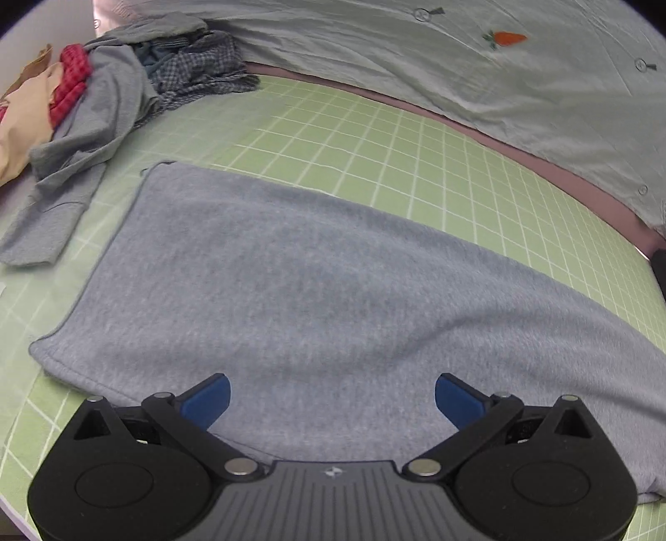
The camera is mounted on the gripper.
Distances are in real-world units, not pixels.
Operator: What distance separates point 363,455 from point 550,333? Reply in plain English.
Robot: My estimate is 20.3 centimeters.
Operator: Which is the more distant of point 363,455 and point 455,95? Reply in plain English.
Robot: Point 455,95 sits farther back.
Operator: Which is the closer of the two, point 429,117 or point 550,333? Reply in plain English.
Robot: Point 550,333 sits closer.
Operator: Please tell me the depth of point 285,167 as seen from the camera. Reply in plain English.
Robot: It's roughly 30.7 centimeters from the lens.
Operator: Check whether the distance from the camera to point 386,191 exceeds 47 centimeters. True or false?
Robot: false
